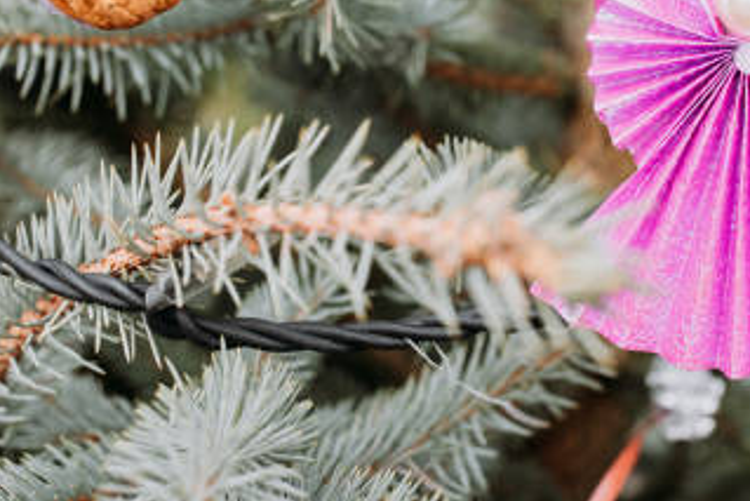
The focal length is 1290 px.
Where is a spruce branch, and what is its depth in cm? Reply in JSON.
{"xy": [332, 222], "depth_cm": 20.6}
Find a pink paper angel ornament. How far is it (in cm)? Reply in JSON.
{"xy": [744, 154], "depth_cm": 26.7}
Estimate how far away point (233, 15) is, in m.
0.341
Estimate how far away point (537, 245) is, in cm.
18.3
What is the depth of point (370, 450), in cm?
29.4
